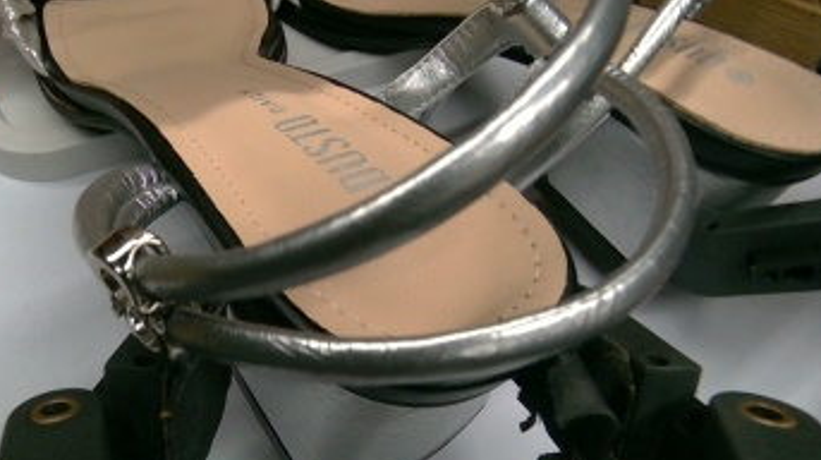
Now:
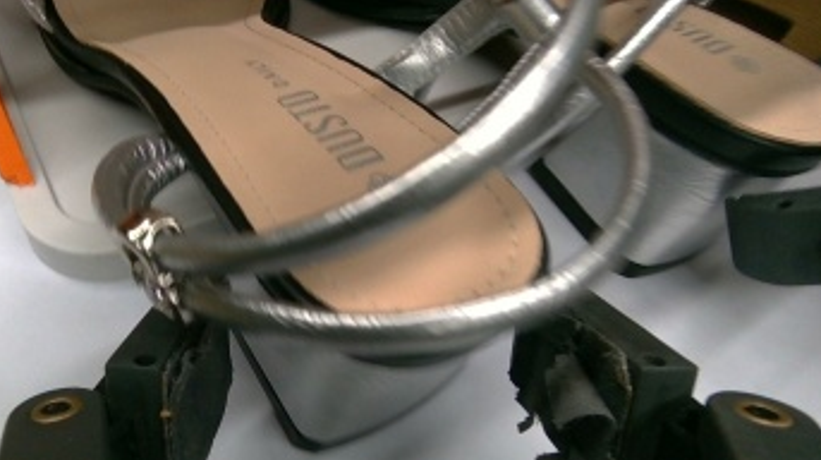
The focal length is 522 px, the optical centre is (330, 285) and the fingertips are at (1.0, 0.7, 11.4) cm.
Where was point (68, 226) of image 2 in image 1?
[11, 133]
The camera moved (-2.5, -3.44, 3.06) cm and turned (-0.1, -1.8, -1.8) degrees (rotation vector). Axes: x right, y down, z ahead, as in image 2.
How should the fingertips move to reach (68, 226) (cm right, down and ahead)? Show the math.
Same point in image 1: (11, 133)
Lens distortion: small
Without the rotation = (11, 133) rotated by (0.1, 1.8, 1.8) degrees = (38, 125)
Shift in y = 125 − 226 = -101 px
Pixels from centre = 125 − 285 = -160 px
Depth = (focal length × move down − pixels from centre × move ahead) / shift = (522 × (-3.44) − (-160) × 3.06) / (-101) = (-1795.68 − (-489.6)) / (-101) = -1306.08 / (-101) = 12.9 cm
Right of the camera = (x − centre x) × depth / focal length = (68 − 330) × 12.9 / 522 = -6.5 cm
Down from the camera = (y − centre y) × depth / focal length = (226 − 285) × 12.9 / 522 = -1.5 cm
Offset = (right, down, depth) − fingertips = (-6.5, -1.5, 12.9) − (1.0, 0.7, 11.4) = (-7.5, -2.2, 1.5) cm
Would closing now pinch that exact spot? no
